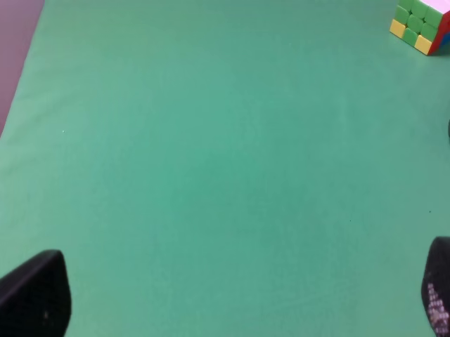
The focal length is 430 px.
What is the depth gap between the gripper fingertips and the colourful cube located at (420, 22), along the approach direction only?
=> 37.4 centimeters from the fingertips.
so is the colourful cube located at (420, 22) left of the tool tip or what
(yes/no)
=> No
